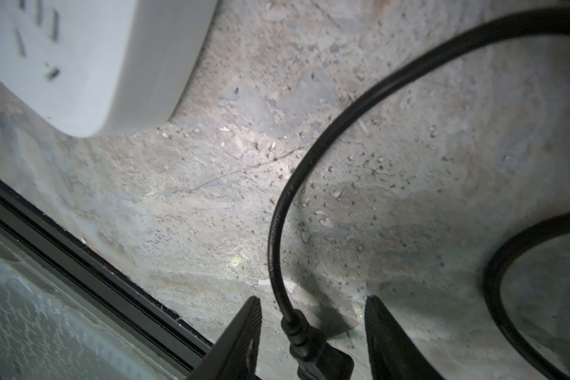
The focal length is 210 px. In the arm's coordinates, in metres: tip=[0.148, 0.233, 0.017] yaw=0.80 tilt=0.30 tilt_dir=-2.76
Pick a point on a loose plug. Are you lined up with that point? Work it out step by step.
Loose plug: pixel (315, 349)
Spot straight below the gripper: (317, 287)
Gap right in the image ≈ 0.004 m
Gap up in the image ≈ -0.014 m
Image right, in the arm's axes = (cos(yaw), sin(yaw)) = (cos(0.80), sin(0.80)) = (0.697, 0.717)
Image up, in the arm's axes = (-sin(yaw), cos(yaw)) = (-0.717, 0.697)
Move = gap right × image right + gap up × image up = 0.004 × (0.697, 0.717) + (-0.014) × (-0.717, 0.697) = (0.013, -0.007) m
New position = tip + move = (0.148, 0.233) + (0.013, -0.007) = (0.161, 0.226) m
Length of the move = √(0.013² + (-0.007)²) = 0.015 m
Lined up (within 0.02 m)? 0.015 < 0.02, so yes
